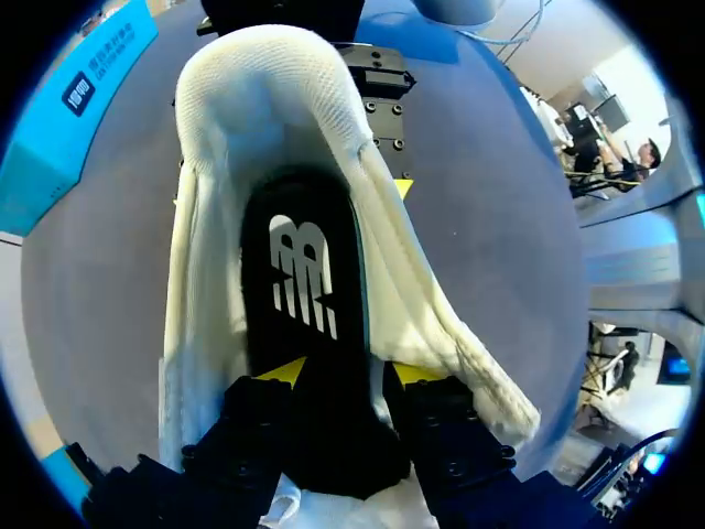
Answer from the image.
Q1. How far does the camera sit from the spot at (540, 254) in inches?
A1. 7.1 inches

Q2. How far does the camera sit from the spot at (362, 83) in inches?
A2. 3.3 inches

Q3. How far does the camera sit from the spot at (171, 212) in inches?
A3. 5.2 inches

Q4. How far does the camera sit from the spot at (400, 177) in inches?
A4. 3.9 inches

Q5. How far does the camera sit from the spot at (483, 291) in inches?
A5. 6.5 inches

